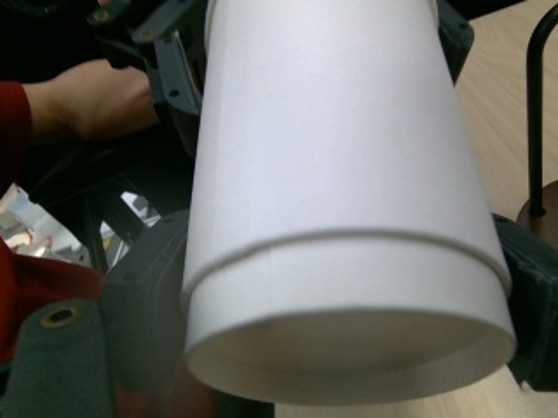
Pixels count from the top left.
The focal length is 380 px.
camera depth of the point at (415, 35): 0.077 m.
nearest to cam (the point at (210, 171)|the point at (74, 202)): The point at (210, 171).
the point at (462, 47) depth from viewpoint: 0.125 m.
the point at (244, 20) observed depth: 0.084 m.
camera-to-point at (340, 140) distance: 0.060 m.
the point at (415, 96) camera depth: 0.067 m.
